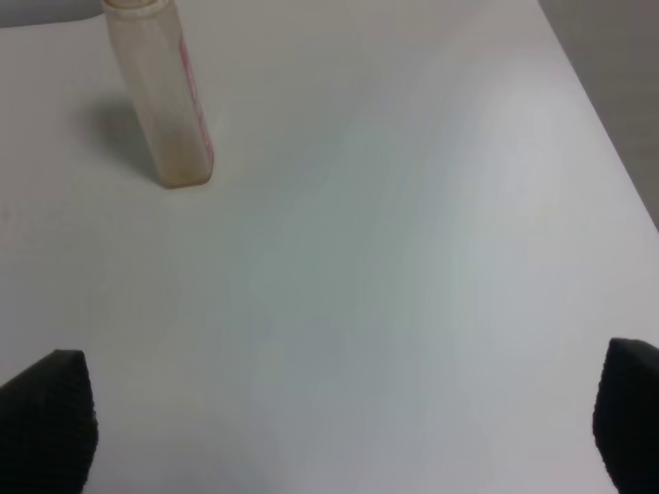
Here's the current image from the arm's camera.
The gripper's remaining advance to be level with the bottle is 0.304 m.
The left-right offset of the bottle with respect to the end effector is 0.107 m left.
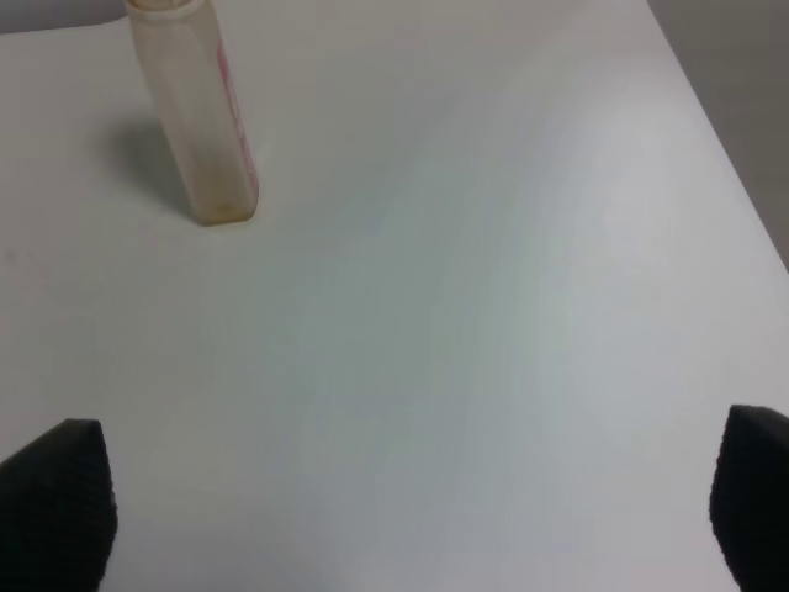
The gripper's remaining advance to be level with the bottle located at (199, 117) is 0.304 m.
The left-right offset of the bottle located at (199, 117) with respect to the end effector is 0.106 m left.
